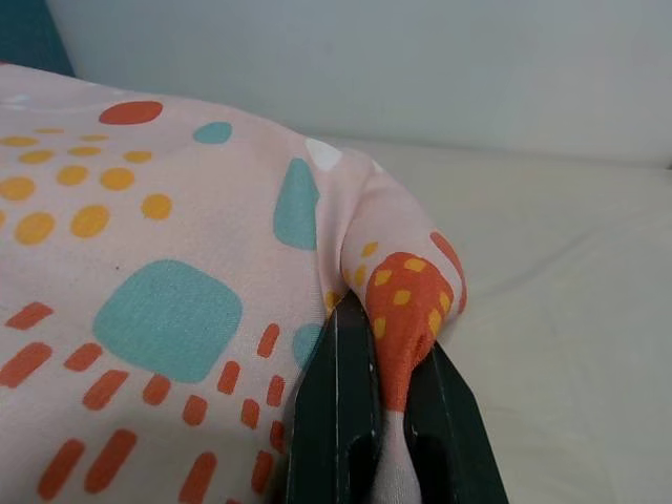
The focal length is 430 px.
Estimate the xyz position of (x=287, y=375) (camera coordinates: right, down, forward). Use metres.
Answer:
(-0.010, 0.025, 0.081)

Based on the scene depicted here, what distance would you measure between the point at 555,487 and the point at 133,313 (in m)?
0.403

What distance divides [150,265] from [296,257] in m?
0.032

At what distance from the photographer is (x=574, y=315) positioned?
1.660 feet

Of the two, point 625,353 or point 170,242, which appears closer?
point 170,242

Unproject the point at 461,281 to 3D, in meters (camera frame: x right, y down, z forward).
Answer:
(0.028, 0.008, 0.097)

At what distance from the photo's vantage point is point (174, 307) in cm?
7.8

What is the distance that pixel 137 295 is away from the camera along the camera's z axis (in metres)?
0.076

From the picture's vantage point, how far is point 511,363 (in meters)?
0.444

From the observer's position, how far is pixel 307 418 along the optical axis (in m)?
0.066

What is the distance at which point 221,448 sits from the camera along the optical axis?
69mm

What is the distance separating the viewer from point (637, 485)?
0.363 m

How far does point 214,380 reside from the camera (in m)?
0.074

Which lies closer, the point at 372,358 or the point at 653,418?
the point at 372,358

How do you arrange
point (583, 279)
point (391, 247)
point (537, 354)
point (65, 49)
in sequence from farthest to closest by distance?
1. point (65, 49)
2. point (583, 279)
3. point (537, 354)
4. point (391, 247)

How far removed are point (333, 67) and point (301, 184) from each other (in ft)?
2.411

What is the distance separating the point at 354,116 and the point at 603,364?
0.589 m

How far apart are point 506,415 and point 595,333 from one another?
6.91 inches

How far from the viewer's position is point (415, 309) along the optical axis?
75 millimetres

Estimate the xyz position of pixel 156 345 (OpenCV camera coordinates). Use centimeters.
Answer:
(-3.1, 1.7, 7.3)

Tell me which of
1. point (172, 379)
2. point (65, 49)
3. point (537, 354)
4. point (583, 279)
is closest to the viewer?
point (172, 379)

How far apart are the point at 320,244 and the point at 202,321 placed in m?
0.038

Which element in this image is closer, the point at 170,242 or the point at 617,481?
the point at 170,242
